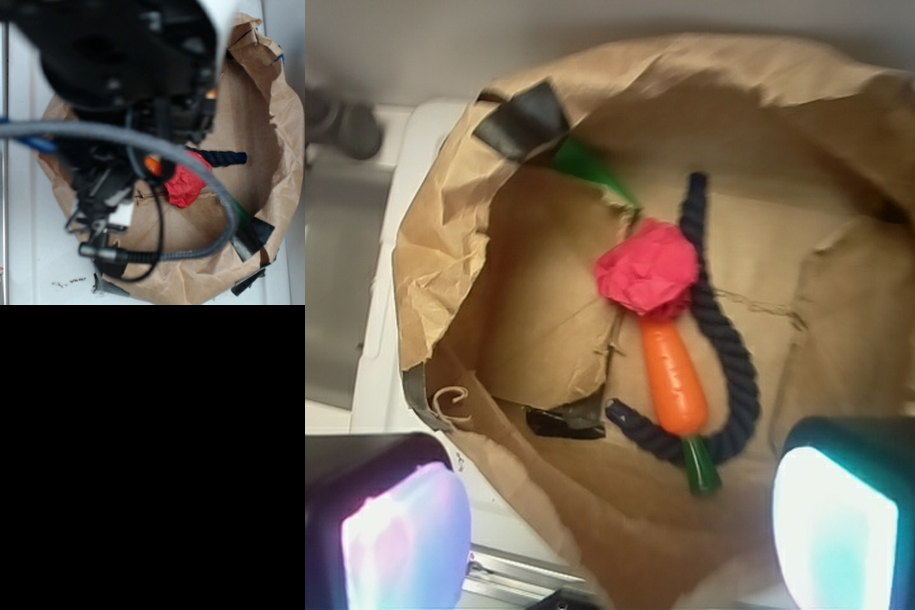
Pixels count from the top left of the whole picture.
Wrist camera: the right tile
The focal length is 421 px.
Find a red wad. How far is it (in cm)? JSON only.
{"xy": [650, 270], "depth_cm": 19.7}
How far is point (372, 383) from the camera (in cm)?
27.1
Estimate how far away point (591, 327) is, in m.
0.253
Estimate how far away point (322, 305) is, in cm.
35.2
